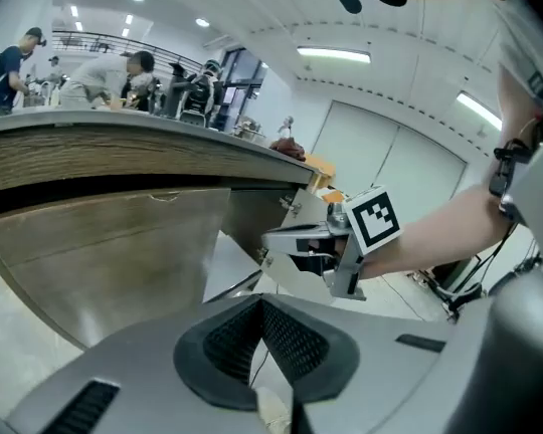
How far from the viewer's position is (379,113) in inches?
103.63

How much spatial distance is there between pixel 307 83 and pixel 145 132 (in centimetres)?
489.5

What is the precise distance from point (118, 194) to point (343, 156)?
4007 mm

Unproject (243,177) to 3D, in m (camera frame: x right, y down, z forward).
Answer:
(-0.053, -0.077, 0.283)

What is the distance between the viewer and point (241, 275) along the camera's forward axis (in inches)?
26.01

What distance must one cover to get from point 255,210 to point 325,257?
51.6 cm

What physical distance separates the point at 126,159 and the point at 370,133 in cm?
414.1

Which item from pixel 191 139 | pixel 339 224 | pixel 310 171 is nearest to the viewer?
pixel 191 139

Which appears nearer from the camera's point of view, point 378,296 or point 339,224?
point 339,224

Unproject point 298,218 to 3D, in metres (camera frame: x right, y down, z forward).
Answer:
(0.105, 0.006, 0.591)

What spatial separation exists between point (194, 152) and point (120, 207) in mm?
115

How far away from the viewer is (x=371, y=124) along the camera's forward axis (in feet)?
9.285

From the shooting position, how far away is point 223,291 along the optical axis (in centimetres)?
55.1

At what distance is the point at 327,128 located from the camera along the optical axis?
3.391 m

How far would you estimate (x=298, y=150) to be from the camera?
48.0 centimetres

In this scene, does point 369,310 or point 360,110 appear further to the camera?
point 360,110

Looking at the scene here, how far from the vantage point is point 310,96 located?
10.991ft

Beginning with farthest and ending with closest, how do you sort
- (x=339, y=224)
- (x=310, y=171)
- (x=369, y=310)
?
1. (x=369, y=310)
2. (x=310, y=171)
3. (x=339, y=224)

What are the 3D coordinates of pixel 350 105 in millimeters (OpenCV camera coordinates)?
(1957, -2660, 2966)

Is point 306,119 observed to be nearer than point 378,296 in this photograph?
No

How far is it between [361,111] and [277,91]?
2.451 meters

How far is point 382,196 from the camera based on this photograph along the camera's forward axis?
16.6 cm

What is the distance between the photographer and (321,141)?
354.5cm
